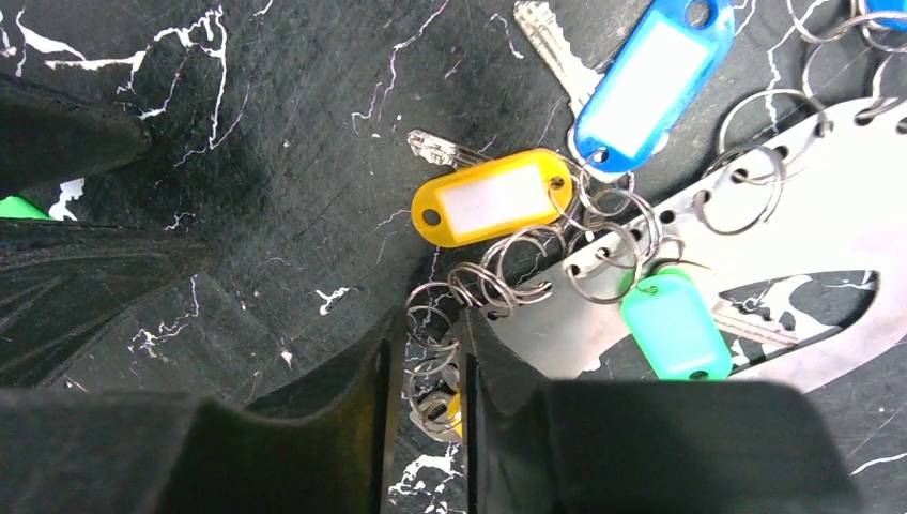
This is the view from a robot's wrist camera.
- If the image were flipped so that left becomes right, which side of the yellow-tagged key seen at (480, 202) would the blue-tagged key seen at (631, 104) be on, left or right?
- Left
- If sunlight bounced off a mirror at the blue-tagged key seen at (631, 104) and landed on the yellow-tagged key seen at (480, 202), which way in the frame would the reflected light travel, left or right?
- Left
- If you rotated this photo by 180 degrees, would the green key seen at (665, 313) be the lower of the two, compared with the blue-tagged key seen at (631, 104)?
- No
